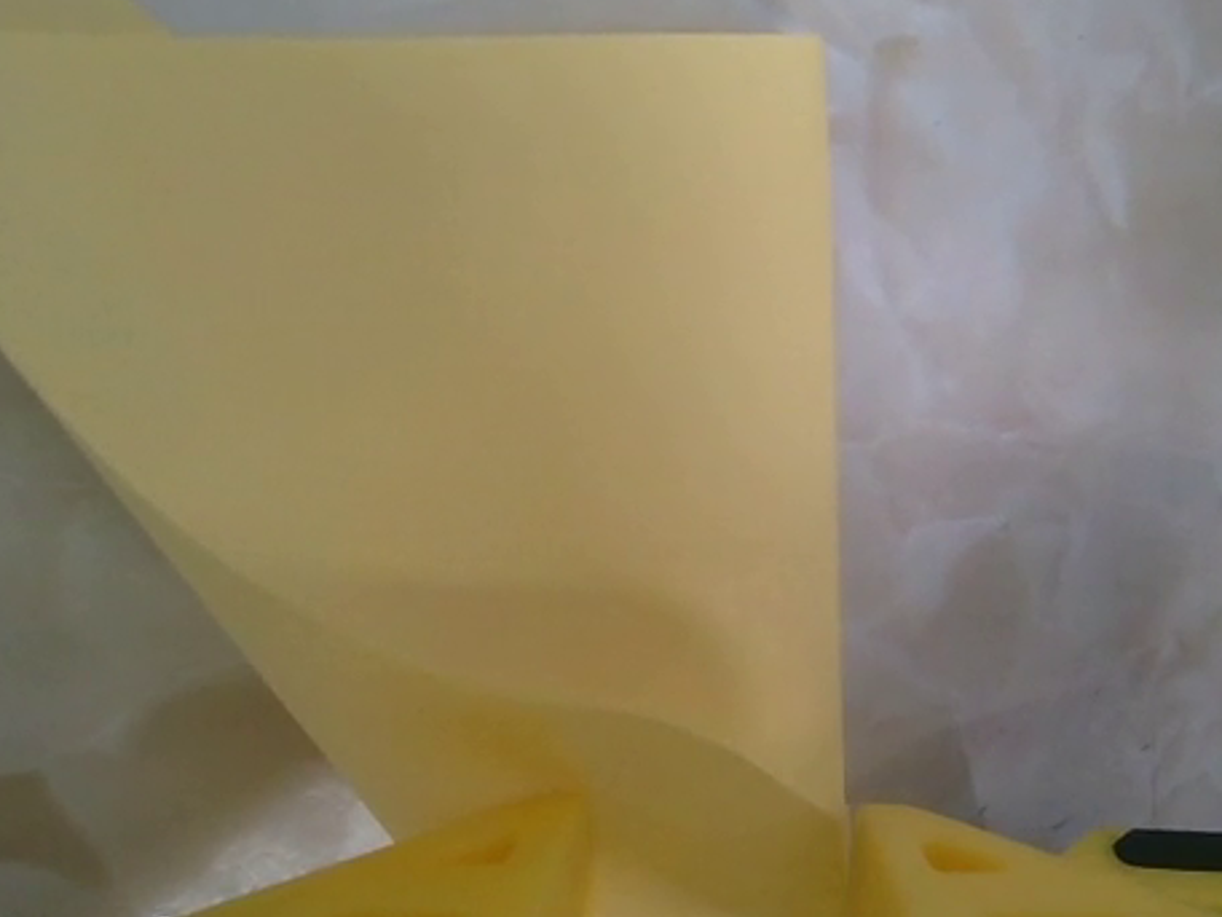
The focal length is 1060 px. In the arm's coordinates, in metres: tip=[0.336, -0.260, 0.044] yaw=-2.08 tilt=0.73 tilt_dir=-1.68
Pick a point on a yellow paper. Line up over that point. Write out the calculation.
Yellow paper: pixel (432, 336)
Spot straight below the gripper: (662, 807)
Error right in the image ≈ -0.016 m
Error up in the image ≈ 0.045 m
Image right, in the arm's axes = (cos(yaw), sin(yaw)) = (cos(-2.08), sin(-2.08)) = (-0.487, -0.873)
Image up, in the arm's axes = (-sin(yaw), cos(yaw)) = (0.873, -0.487)
Move = error right × image right + error up × image up = -0.016 × (-0.487, -0.873) + 0.045 × (0.873, -0.487) = (0.047, -0.008) m
Target = tip + move = (0.336, -0.260) + (0.047, -0.008) = (0.383, -0.268) m
Length of the move = √(0.047² + (-0.008)²) = 0.048 m
Lined up before moving (within 0.02 m)? 0.048 ≥ 0.02, so no
